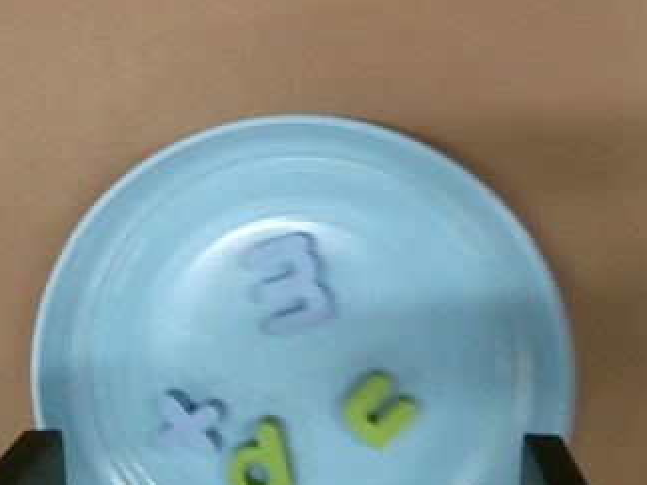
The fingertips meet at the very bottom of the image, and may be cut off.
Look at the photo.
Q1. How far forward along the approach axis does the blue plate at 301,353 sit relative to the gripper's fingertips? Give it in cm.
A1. About 14 cm, forward only.

